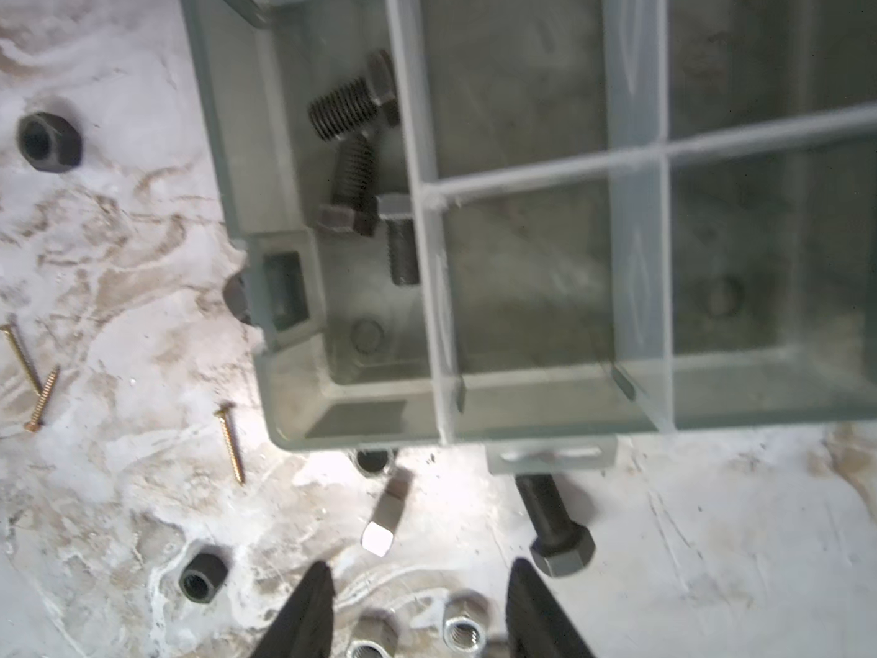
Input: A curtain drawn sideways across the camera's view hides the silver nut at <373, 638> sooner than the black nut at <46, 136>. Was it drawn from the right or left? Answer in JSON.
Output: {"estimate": "right"}
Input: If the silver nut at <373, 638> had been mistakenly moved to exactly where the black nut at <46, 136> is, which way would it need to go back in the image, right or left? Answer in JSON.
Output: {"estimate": "right"}
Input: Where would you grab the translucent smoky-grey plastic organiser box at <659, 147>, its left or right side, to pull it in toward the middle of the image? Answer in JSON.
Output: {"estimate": "left"}
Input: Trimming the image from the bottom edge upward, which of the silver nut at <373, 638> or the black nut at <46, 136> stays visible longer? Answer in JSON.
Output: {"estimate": "the black nut"}
